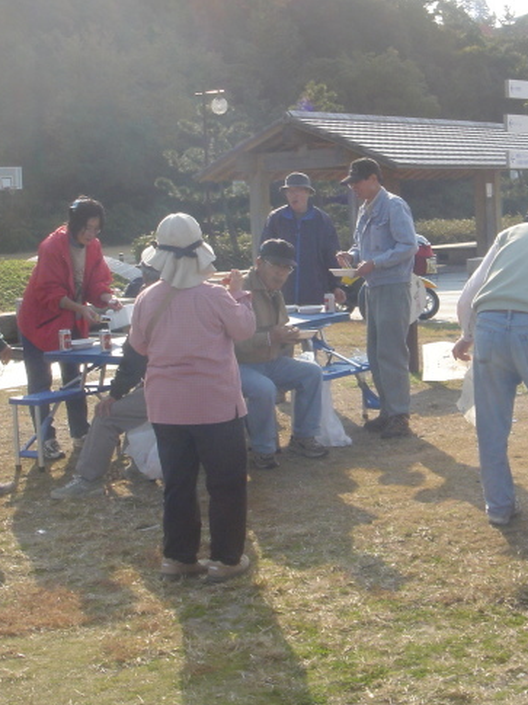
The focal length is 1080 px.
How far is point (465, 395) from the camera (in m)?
5.71
